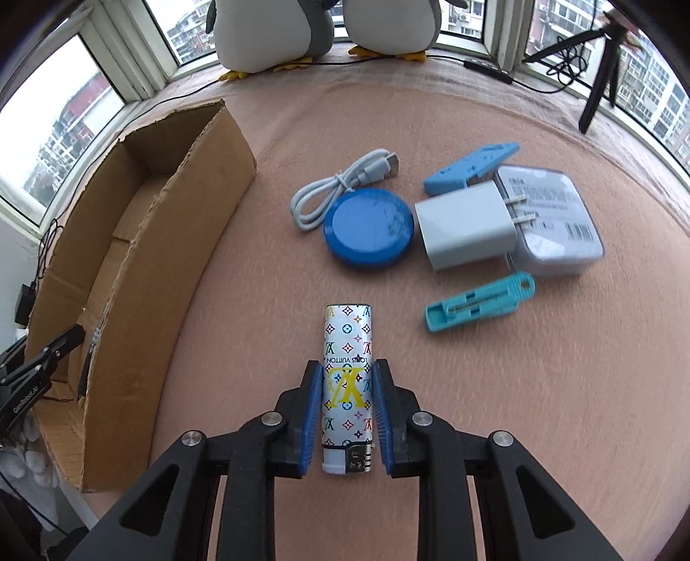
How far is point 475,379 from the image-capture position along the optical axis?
0.393ft

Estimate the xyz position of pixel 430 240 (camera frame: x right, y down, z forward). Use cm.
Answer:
(4.1, -2.9, 12.3)

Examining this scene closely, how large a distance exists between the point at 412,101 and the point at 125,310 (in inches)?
10.75

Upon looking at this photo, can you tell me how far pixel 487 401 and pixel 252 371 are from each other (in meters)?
0.12

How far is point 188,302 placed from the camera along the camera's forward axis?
0.15 m

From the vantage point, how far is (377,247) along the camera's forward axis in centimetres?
13.4

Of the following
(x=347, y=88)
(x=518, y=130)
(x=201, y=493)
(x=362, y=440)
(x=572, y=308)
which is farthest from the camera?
(x=347, y=88)

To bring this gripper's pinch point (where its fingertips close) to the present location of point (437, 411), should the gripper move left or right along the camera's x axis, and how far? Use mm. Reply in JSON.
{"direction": "right", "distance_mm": 43}

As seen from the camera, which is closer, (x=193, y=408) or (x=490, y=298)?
(x=490, y=298)

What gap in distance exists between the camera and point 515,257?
123 mm

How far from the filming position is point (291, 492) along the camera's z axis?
11.2cm

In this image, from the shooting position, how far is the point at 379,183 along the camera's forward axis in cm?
16.4

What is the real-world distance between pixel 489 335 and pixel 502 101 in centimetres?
25.9

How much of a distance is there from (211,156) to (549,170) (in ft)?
0.71

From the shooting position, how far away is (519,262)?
122 millimetres

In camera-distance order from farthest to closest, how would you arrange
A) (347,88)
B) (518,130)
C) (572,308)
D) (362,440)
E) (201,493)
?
1. (347,88)
2. (518,130)
3. (572,308)
4. (362,440)
5. (201,493)

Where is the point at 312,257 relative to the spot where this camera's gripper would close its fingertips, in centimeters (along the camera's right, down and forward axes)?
(-2.1, -6.1, 2.3)

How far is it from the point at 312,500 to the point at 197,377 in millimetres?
96

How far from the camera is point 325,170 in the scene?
0.17 metres

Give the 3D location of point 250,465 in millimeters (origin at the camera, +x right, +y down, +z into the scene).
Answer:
(-24, 42, 55)

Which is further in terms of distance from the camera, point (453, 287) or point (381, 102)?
point (381, 102)

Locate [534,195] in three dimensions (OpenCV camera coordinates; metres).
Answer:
(0.112, -0.062, 0.121)

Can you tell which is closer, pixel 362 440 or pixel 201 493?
pixel 201 493

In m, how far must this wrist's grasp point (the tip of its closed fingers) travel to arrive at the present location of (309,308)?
0.04

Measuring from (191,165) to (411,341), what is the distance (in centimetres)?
14.9

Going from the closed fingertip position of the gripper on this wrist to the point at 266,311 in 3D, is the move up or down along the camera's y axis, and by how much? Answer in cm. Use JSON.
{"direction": "up", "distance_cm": 3.0}

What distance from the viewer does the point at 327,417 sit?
0.10m
